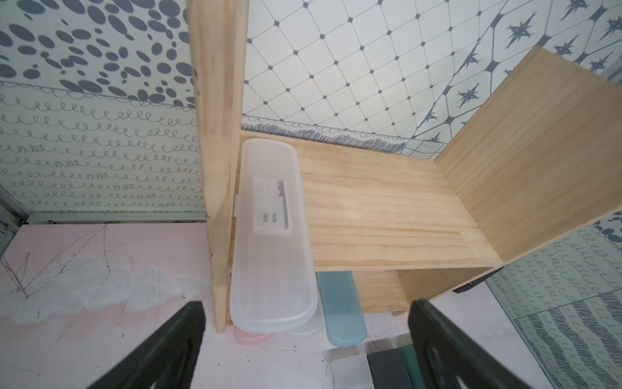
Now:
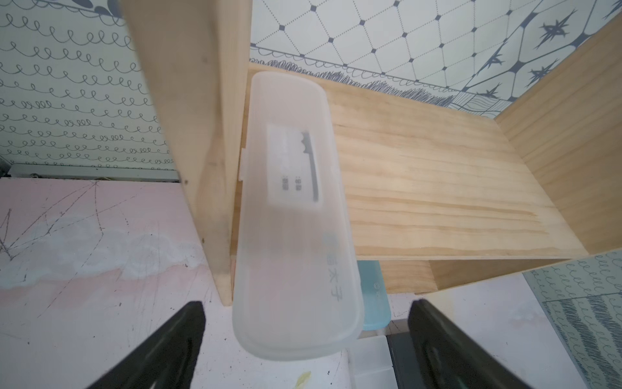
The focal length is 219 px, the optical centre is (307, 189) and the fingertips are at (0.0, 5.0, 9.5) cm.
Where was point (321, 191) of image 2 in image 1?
[290, 221]
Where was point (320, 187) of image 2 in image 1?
[290, 219]
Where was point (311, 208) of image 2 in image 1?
[283, 234]
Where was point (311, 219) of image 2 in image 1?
[283, 241]
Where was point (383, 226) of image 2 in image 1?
[337, 245]
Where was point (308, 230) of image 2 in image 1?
[280, 248]
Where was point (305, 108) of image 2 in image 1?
[280, 164]
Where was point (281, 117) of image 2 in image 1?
[263, 171]
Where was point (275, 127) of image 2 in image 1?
[259, 178]
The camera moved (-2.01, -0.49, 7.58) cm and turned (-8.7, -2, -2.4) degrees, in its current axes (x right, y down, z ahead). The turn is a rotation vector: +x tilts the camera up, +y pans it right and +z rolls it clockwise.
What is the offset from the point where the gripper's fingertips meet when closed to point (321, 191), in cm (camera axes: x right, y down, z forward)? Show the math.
Match in image 1: (290, 221)
Lens distortion: small
Corrected for the turn = (290, 221) rotated by (8.7, 2, 2.4) degrees = (297, 187)
Parallax in x = 297 - 321 = -24 px
Pixels from centre = 297 - 307 = -10 px
Depth = (focal length * move right - pixels from centre * move ahead) / parallax = (219 * (-2.01) - (-10) * 7.58) / (-24) = (-440.19 - (-75.8)) / (-24) = -364.39 / (-24) = 15.2 cm
Right of the camera = (x - centre x) * depth / focal length = (321 - 307) * 15.2 / 219 = 1.0 cm
Down from the camera = (y - centre y) * depth / focal length = (191 - 189) * 15.2 / 219 = 0.1 cm
From the fingertips = (right, down, depth) - fingertips = (1.0, 0.1, 15.2) - (0.0, 5.0, 9.5) = (1.0, -4.9, 5.7) cm
If I closed now, would that point be between the fingertips? no
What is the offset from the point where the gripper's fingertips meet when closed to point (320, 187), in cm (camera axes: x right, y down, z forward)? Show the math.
Match in image 1: (290, 219)
Lens distortion: small
Corrected for the turn = (290, 219) rotated by (8.7, 2, 2.4) degrees = (297, 185)
Parallax in x = 297 - 320 = -23 px
Pixels from centre = 297 - 307 = -10 px
Depth = (focal length * move right - pixels from centre * move ahead) / parallax = (219 * (-2.01) - (-10) * 7.58) / (-23) = (-440.19 - (-75.8)) / (-23) = -364.39 / (-23) = 15.8 cm
Right of the camera = (x - centre x) * depth / focal length = (320 - 307) * 15.8 / 219 = 0.9 cm
Down from the camera = (y - centre y) * depth / focal length = (187 - 189) * 15.8 / 219 = -0.1 cm
From the fingertips = (right, down, depth) - fingertips = (0.9, -0.1, 15.8) - (0.0, 5.0, 9.5) = (0.9, -5.1, 6.3) cm
If I closed now, would that point be between the fingertips? no
